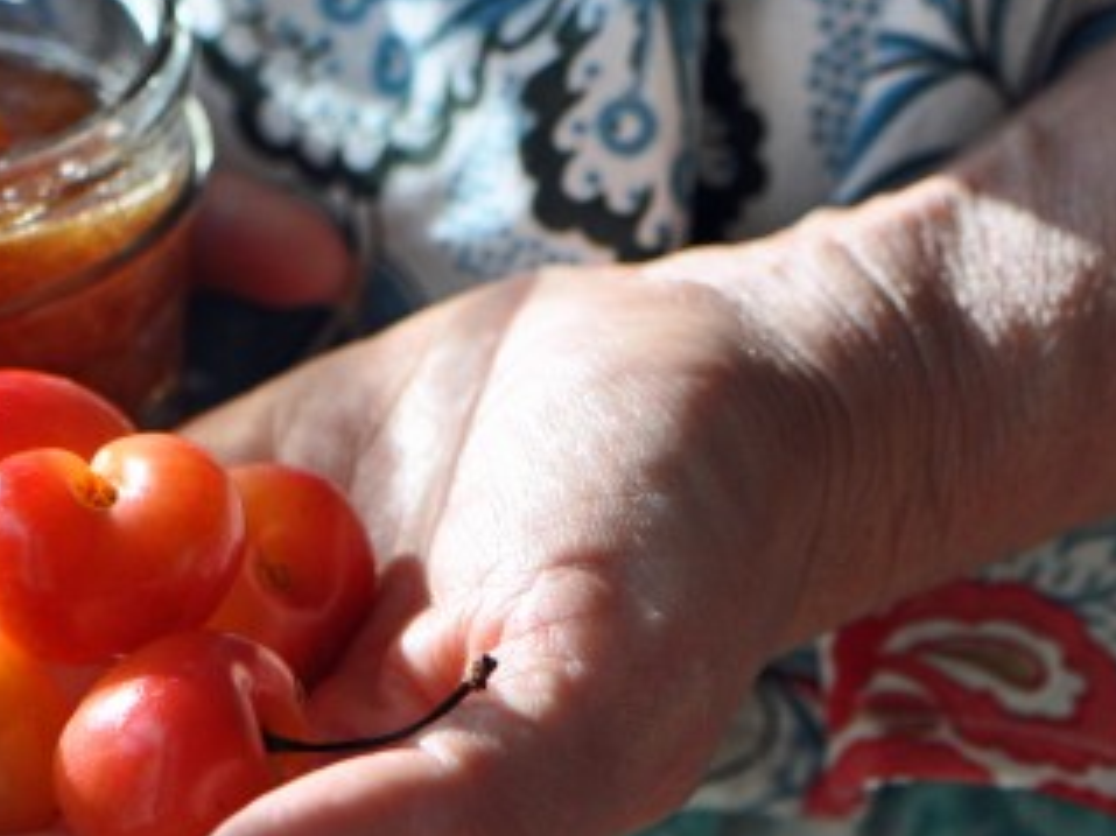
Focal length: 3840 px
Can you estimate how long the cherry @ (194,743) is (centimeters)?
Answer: 4.2
